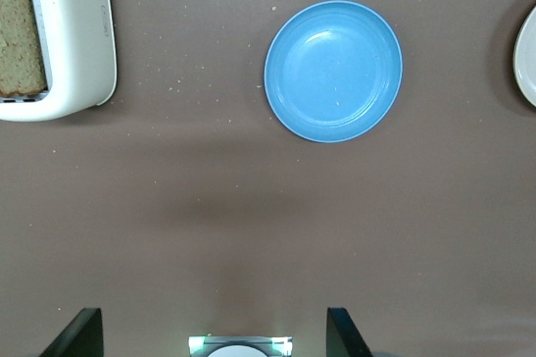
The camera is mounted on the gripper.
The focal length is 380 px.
Using clock directions with 12 straight ahead, is the white toaster nearer 3 o'clock or 9 o'clock for someone in front of the camera facing it?
Answer: 3 o'clock
Would a small pan to the right move the white toaster closer to the edge of the picture?
Answer: yes
